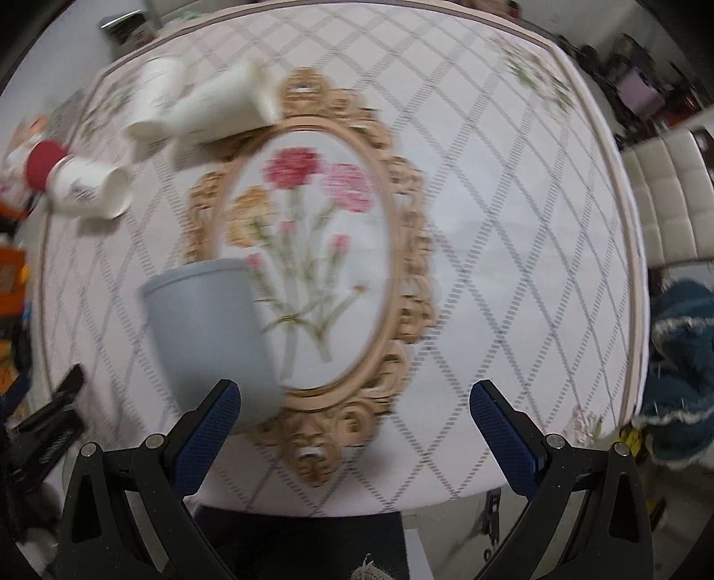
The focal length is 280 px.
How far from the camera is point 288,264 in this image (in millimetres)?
210

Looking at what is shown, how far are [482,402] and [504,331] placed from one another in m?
0.142

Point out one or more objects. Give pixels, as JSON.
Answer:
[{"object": "white chair", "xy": [670, 196]}]

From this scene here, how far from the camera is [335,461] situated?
20.9 centimetres

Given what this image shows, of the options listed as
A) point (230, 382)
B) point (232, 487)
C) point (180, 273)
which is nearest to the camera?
point (230, 382)

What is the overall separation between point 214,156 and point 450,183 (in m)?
0.220

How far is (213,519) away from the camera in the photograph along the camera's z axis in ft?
0.663

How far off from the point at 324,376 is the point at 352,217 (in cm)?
12.8

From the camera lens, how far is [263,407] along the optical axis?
0.157 meters

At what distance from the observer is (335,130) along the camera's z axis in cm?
21.3

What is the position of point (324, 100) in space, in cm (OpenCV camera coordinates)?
(-2.9, -19.7, 21.3)

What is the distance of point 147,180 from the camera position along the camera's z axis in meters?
0.206

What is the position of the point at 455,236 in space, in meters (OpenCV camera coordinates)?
(0.085, -0.056, 0.215)

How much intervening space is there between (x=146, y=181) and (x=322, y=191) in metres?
0.196

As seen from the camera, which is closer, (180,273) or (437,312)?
(180,273)

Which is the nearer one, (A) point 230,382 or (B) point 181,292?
(A) point 230,382

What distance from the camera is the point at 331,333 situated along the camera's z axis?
0.211m

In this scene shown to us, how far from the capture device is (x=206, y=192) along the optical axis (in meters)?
0.208
